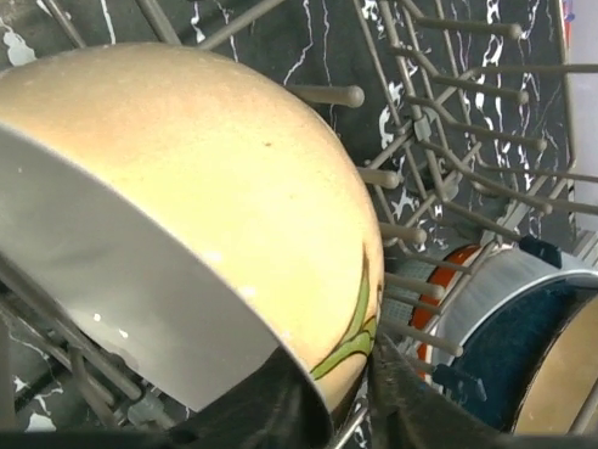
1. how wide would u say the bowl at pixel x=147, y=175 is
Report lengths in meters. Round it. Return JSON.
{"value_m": 0.09}
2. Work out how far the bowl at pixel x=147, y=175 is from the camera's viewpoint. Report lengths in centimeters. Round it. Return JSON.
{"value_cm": 8}
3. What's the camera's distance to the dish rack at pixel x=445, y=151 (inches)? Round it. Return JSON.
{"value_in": 14}
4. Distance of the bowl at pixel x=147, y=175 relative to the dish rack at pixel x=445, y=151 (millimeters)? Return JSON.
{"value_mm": 294}
